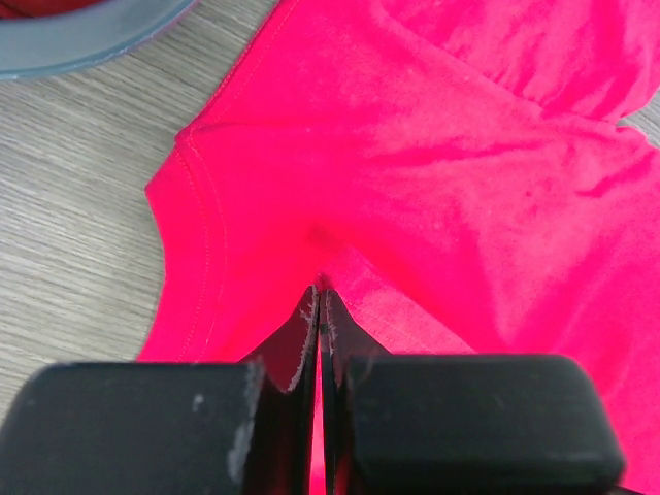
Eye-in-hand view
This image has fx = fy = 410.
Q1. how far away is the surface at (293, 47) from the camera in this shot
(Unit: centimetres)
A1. 18.7 centimetres

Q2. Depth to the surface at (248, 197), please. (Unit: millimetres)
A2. 182 millimetres

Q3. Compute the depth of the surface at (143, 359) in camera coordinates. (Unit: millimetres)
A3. 194 millimetres

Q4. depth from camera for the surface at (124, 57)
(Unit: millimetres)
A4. 173 millimetres

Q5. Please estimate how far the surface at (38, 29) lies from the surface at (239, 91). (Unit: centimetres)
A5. 9.1 centimetres

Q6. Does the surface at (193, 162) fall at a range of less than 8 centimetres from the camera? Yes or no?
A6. no

